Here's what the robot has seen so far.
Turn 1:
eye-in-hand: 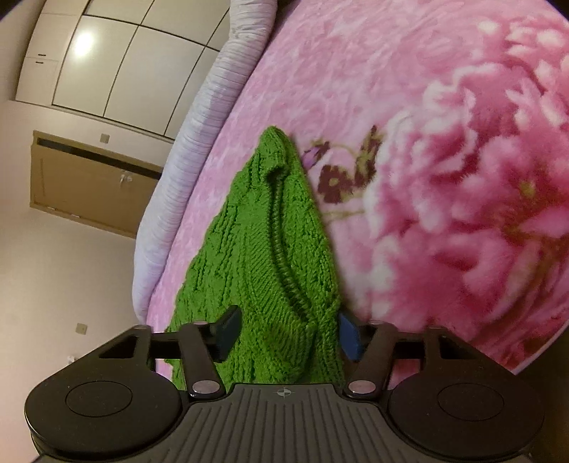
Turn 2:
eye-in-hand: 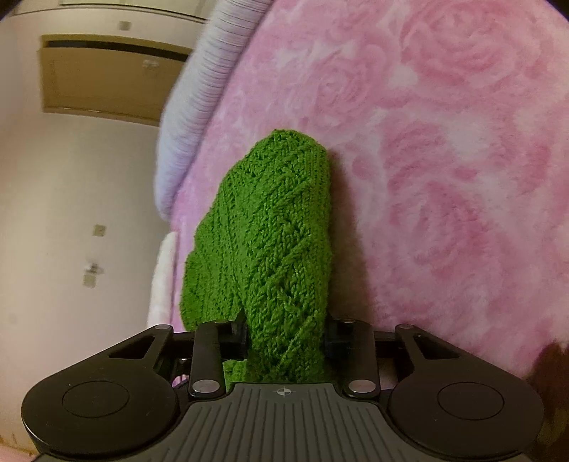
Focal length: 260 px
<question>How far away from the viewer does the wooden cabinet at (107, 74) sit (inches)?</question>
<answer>59.1 inches</answer>
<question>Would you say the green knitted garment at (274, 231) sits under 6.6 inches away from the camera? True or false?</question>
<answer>True</answer>
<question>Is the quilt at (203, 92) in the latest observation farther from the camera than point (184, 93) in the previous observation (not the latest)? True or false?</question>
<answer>False</answer>
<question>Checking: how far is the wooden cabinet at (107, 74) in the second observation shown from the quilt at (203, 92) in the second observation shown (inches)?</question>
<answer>69.6 inches</answer>
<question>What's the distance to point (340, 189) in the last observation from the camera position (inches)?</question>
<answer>6.6 inches</answer>
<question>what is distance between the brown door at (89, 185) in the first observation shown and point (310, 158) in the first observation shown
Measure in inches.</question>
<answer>98.7 inches</answer>
